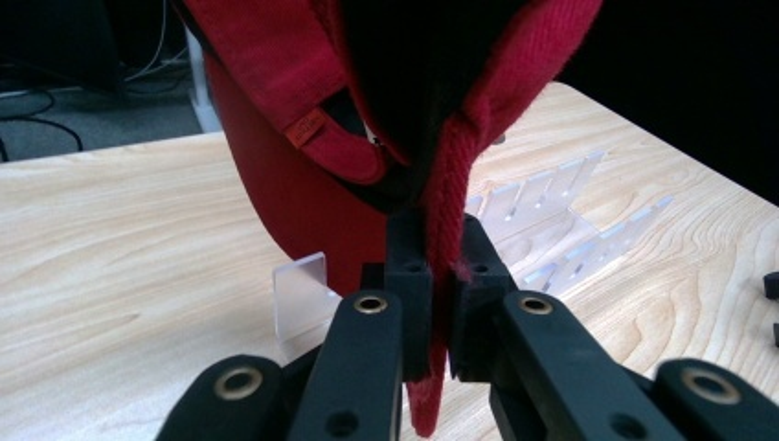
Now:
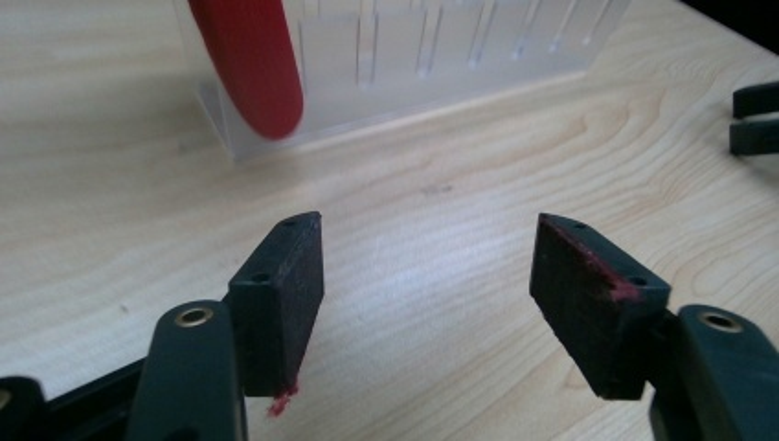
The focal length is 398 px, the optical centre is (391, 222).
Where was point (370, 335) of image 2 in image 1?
out of view
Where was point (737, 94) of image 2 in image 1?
[766, 279]
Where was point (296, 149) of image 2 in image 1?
hidden
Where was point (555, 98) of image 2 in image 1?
[605, 298]
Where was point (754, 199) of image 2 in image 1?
out of view
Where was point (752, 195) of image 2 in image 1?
out of view
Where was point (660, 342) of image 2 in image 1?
on the gripper
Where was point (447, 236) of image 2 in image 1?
out of view
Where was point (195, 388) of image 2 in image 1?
on the gripper
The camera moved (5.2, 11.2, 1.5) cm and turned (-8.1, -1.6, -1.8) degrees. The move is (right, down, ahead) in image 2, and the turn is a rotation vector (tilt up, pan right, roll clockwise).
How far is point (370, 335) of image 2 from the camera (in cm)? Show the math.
Match in image 1: out of view, so can't triangulate
Estimated depth ~ 15.7 cm
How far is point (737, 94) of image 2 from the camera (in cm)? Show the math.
Match in image 1: (766, 279)
Lens distortion: small
Without the rotation = (766, 279) rotated by (8.1, 1.6, 1.8) degrees = (782, 235)
Shift in y = 235 - 94 = 141 px
Pixels from centre = 235 - 222 = 13 px
Depth = (focal length * move down - pixels from centre * move ahead) / shift = (398 * 11.2 - 13 * 1.5) / 141 = (4457.6 - 19.5) / 141 = 4438.1 / 141 = 31.5 cm
